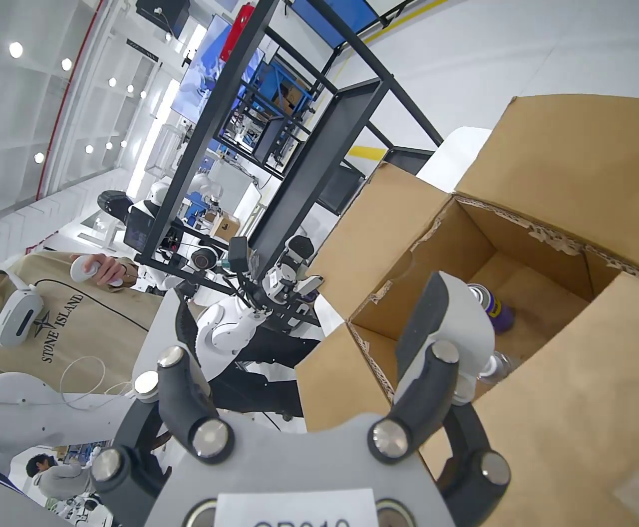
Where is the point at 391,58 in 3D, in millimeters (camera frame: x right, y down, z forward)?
(817, -2120, 2354)

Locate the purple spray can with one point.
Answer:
(486, 305)

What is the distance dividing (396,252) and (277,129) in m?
1.495

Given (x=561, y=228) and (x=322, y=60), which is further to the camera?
(x=322, y=60)

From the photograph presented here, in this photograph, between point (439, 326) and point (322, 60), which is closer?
point (439, 326)

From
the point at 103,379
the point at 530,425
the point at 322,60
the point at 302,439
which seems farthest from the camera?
the point at 322,60

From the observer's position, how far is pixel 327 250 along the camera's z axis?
42.5cm

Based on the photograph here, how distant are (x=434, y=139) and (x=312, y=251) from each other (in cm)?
59.4

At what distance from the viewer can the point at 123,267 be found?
73.5cm

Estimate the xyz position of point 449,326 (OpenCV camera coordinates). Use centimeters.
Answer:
(4.3, 2.0, 7.6)

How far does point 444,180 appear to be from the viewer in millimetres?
522

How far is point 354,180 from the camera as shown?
1680mm

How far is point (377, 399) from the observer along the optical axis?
277 millimetres

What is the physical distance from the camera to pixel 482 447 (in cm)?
6.8

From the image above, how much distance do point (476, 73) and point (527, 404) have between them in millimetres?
1917

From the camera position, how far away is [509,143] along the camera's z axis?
0.247 m

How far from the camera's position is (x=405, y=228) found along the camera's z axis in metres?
0.341

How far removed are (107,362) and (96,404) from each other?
9.55 inches
